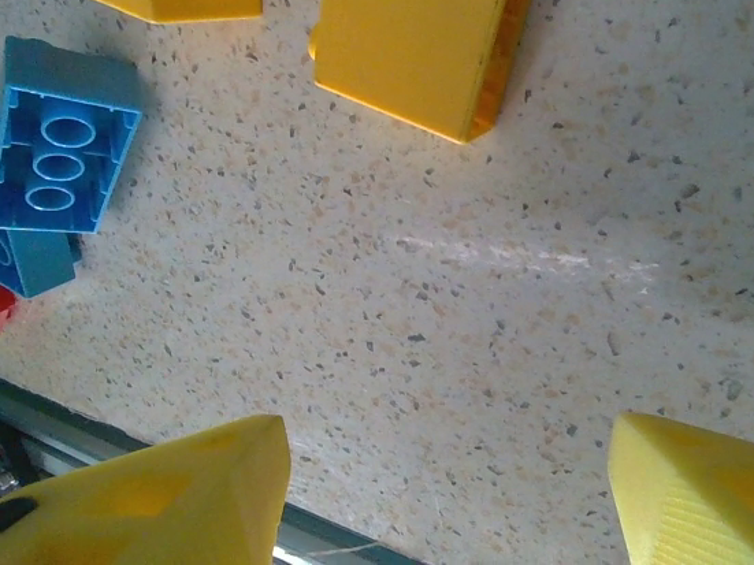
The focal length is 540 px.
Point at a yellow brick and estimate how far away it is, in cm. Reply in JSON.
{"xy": [412, 32], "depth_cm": 10.2}
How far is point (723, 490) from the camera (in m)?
0.064
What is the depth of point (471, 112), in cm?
10.3
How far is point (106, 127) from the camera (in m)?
0.164
